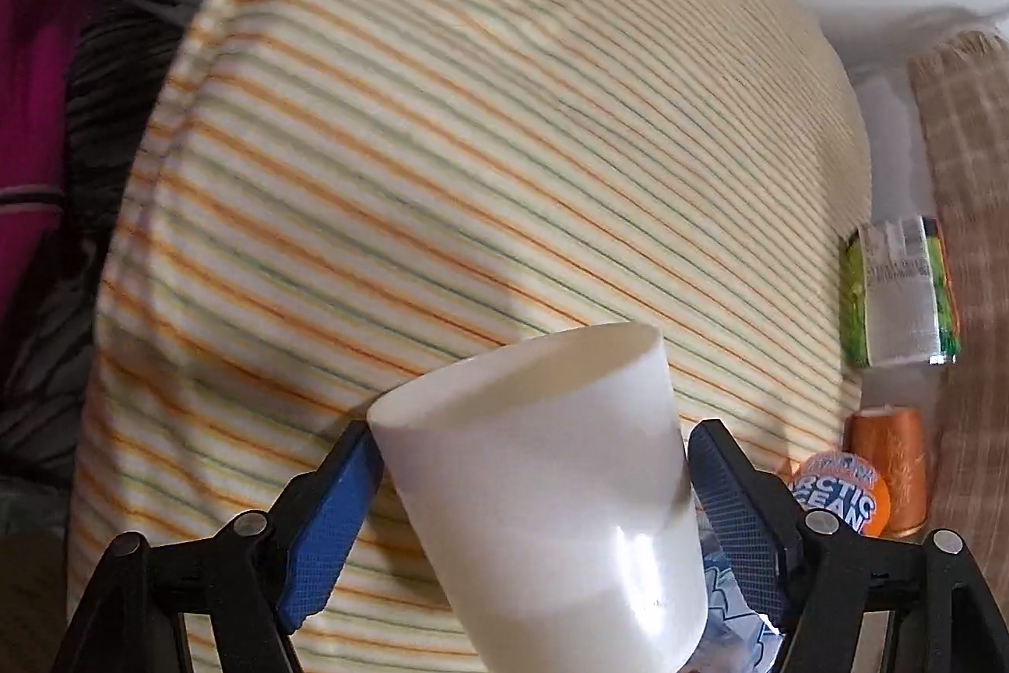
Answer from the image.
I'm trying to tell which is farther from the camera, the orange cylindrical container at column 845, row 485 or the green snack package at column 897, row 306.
the green snack package
